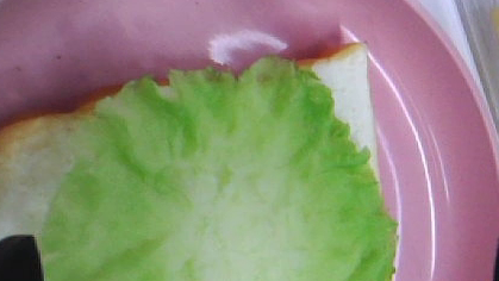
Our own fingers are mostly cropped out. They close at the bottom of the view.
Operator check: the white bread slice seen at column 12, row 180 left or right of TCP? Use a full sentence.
Compared with the jaws, the white bread slice seen at column 12, row 180 is off to the left.

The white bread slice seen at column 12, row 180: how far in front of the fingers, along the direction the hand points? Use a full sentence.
Only counting the approach direction, the white bread slice seen at column 12, row 180 is forward of the fingertip plane by 0.027 metres.

